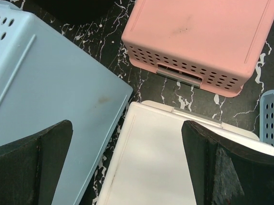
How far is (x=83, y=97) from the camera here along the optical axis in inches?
9.35

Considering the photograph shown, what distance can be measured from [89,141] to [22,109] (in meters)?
0.120

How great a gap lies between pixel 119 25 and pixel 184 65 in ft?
0.589

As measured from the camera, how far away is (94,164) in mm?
305

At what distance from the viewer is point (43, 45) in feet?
0.570

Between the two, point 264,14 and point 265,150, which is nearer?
point 265,150

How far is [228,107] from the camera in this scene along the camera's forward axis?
1.035ft

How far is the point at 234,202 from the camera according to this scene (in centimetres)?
7.5

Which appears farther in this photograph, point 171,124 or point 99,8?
point 99,8

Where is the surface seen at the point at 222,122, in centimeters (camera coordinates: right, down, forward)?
(14.1, 3.3, 31.1)

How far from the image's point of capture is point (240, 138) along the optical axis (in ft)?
0.755

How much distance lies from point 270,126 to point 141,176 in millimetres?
200

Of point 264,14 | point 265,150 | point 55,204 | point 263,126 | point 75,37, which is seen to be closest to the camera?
point 265,150

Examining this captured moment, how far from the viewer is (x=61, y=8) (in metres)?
0.328

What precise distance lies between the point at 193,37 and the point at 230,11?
2.30 inches

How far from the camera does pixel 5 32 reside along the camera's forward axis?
0.543 ft

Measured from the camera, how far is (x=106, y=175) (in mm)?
266

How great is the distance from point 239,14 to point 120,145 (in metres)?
0.239

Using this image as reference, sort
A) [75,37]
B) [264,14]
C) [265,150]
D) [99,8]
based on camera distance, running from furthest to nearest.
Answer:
[75,37]
[99,8]
[264,14]
[265,150]

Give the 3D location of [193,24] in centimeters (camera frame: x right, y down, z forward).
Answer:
(7.9, -10.9, 26.2)

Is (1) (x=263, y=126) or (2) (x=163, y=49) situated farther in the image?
(1) (x=263, y=126)

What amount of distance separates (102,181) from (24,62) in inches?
10.31

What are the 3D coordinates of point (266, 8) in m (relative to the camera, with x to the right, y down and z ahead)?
(0.168, -0.123, 0.243)
